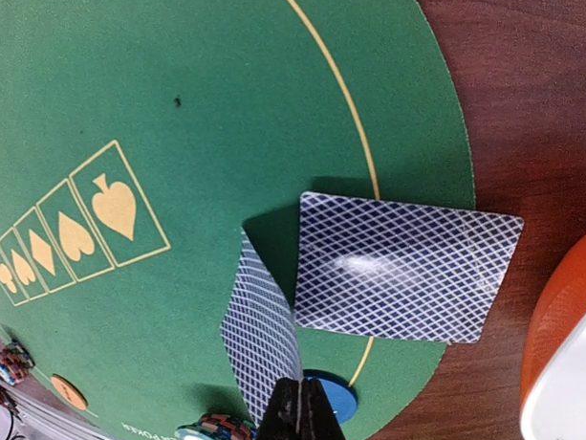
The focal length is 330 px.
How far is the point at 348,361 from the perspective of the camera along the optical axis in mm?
147

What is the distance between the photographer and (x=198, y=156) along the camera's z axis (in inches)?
4.78

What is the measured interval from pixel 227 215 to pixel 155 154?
1.59 inches

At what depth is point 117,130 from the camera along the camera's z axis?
124mm

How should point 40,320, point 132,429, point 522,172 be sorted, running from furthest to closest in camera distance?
point 132,429, point 40,320, point 522,172

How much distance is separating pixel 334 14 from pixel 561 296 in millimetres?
120

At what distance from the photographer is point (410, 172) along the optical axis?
108 millimetres

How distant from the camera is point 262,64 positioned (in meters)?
0.103

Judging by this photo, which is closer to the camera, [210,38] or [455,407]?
[210,38]

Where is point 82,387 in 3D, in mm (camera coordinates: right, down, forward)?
(-200, 160, 235)

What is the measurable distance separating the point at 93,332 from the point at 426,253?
21.3 centimetres

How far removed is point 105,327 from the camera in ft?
0.594

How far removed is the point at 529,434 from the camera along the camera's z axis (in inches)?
3.08

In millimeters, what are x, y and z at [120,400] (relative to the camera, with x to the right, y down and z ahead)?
(-147, 154, 221)

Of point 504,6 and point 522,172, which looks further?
point 522,172

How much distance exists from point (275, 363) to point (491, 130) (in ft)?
0.363

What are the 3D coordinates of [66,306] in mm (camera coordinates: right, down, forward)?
(-160, 61, 185)

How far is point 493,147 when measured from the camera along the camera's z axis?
0.099 meters

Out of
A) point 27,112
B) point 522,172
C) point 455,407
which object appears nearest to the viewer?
point 522,172

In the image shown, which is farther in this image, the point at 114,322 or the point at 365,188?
the point at 114,322

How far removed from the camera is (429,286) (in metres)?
0.119

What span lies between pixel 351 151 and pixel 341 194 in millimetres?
16

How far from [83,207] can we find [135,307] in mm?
63
